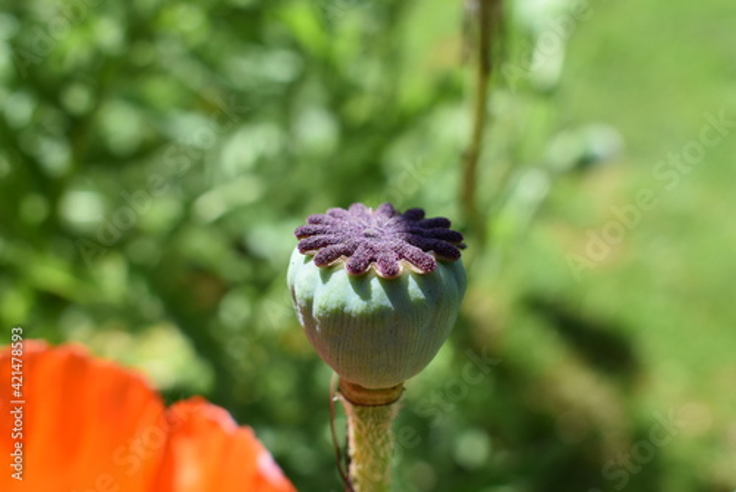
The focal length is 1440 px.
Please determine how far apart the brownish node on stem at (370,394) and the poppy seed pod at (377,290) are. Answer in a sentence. The distance is about 0.7 inches.
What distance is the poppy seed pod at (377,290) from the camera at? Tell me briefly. Estimated at 8.0 inches.
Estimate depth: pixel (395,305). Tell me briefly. Roughly 8.0 inches from the viewpoint.
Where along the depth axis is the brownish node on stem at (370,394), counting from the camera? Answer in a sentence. It's 8.2 inches away.
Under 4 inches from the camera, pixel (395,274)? no
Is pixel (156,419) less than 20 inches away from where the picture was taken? yes
